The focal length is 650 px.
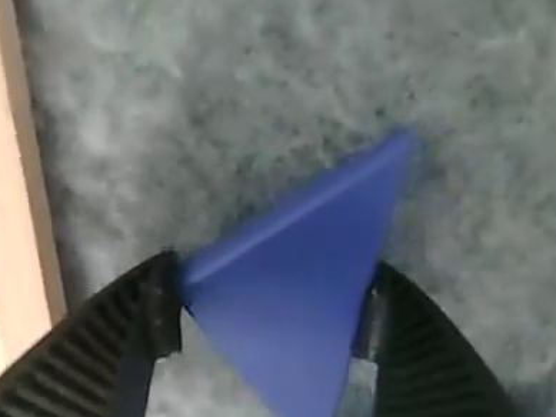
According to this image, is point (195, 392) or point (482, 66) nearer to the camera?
point (482, 66)

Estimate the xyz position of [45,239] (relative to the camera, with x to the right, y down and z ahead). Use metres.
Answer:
(-0.040, 0.005, 0.108)

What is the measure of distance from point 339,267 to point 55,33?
0.197 ft

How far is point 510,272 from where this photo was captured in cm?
11.8

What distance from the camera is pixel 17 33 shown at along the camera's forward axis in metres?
0.095

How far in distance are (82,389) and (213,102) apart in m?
0.048

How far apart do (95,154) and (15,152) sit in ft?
0.045

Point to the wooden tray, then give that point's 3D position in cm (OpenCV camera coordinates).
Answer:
(13,123), at (-4.1, -1.3, 9.8)

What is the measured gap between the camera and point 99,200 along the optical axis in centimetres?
11.2

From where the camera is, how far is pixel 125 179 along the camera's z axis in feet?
0.363

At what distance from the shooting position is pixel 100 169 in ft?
0.361

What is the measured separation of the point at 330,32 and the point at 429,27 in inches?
0.59

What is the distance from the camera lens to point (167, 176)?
111 millimetres

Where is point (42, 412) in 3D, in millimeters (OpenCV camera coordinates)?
(-31, 27, 86)

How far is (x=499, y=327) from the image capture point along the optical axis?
0.122 m

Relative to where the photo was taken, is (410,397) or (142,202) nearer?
(410,397)

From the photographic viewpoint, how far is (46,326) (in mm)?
113
